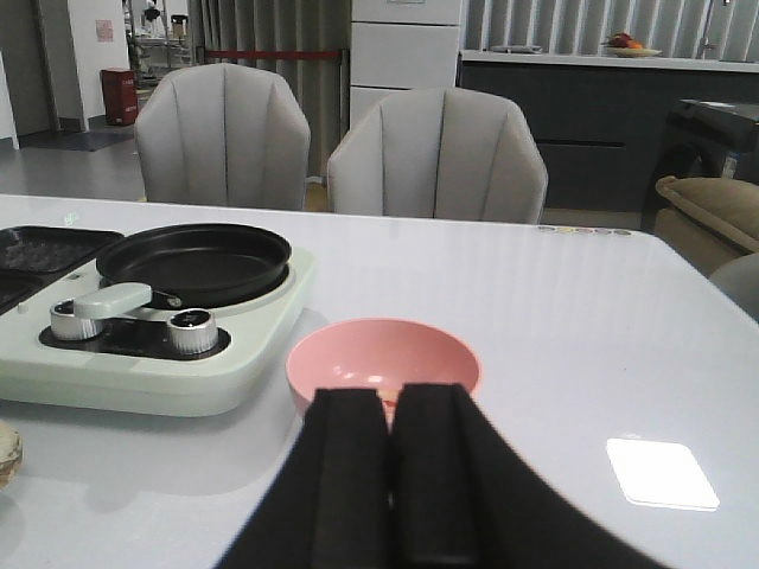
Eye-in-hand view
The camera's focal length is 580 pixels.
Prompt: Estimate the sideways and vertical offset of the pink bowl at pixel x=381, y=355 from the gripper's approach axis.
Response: left 0.2 cm, down 14.3 cm

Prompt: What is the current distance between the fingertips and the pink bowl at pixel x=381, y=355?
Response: 32.6 cm

